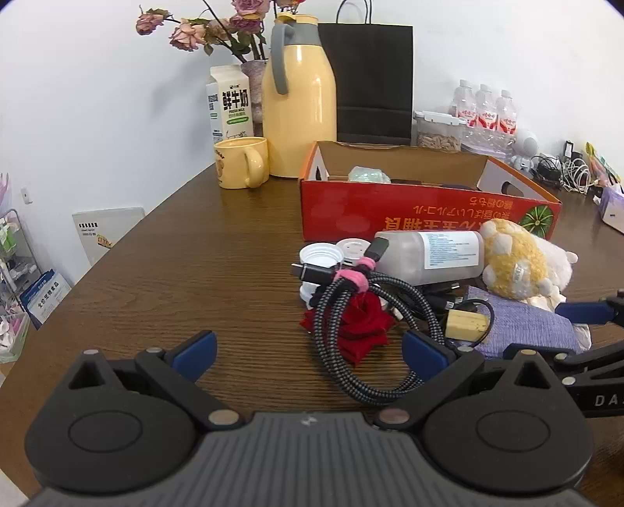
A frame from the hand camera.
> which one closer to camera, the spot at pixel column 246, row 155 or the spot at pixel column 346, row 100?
the spot at pixel column 246, row 155
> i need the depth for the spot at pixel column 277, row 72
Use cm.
38.7 cm
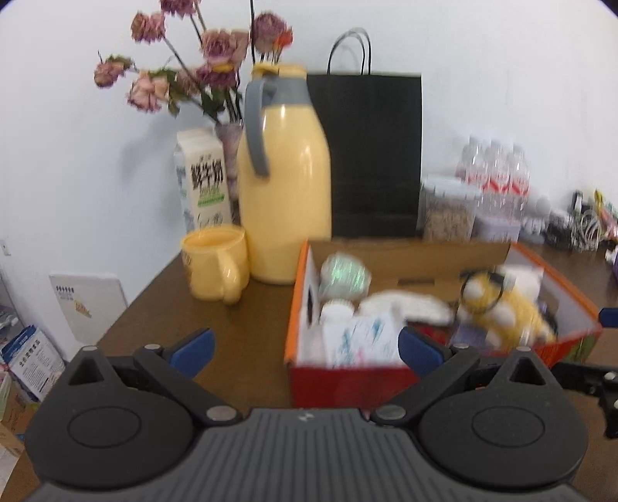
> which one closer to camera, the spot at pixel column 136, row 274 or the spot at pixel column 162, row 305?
the spot at pixel column 162, row 305
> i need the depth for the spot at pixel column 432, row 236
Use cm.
51.4 cm
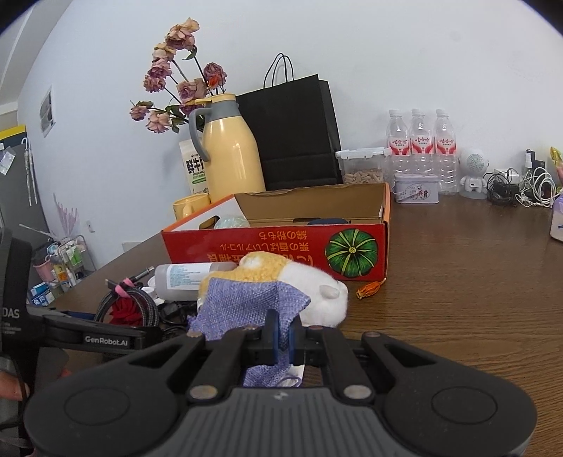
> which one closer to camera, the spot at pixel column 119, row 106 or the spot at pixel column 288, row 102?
the spot at pixel column 288, row 102
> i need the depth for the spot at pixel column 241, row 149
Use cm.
55.3 cm
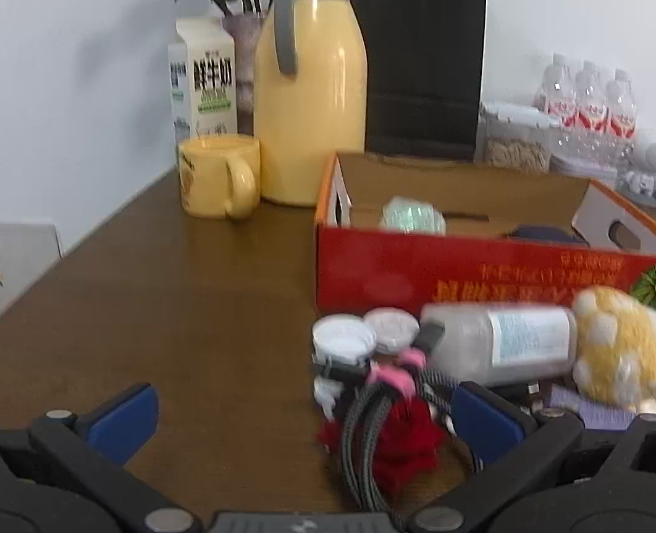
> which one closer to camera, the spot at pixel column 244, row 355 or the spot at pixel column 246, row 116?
the spot at pixel column 244, row 355
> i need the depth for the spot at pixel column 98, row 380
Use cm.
26.4 cm
